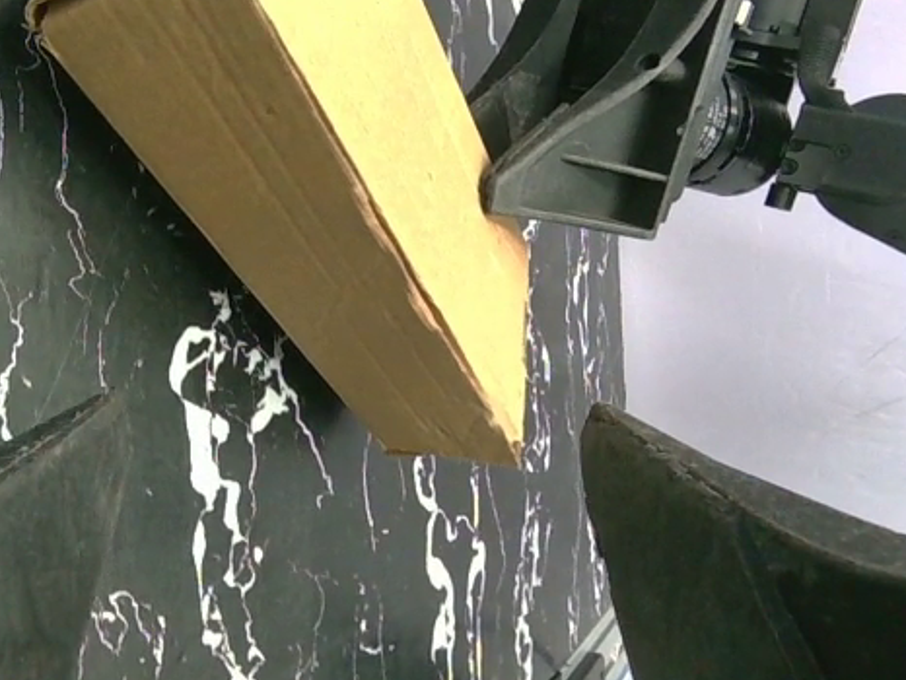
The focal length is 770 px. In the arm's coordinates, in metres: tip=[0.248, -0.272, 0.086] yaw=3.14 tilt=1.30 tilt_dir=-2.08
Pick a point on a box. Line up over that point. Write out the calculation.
Box: at (232, 6)
Going straight down, the gripper lands at: (96, 418)
Gap right in the picture ~ -0.027 m (as if seen from straight overhead; perspective puts the point's pixel right of the landing spot)
Gap up in the picture ~ 0.075 m
Picture right, in the arm's axes = (cos(yaw), sin(yaw)) = (cos(3.14), sin(3.14)) = (-1.000, 0.002)
Picture up, in the arm's axes = (-sin(yaw), cos(yaw)) = (-0.002, -1.000)
Move = gap right * picture right + gap up * picture up = -0.027 * (-1.000, 0.002) + 0.075 * (-0.002, -1.000) = (0.027, -0.075) m
Target = tip + move = (0.248, -0.272) + (0.027, -0.075) = (0.275, -0.347) m
Length of the move = sqrt(0.027**2 + (-0.075)**2) = 0.080 m
Already lined up (within 0.02 m)? 0.080 >= 0.02, so no
